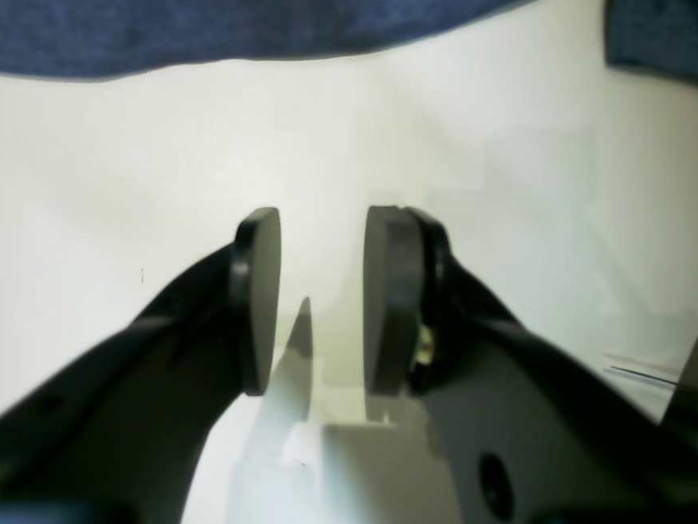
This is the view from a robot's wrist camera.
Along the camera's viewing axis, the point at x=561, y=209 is 8 in out.
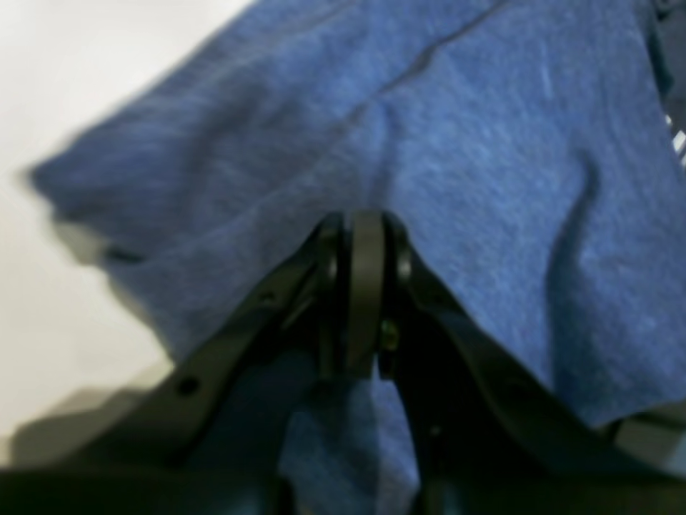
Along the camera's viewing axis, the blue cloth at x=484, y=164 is 6 in out.
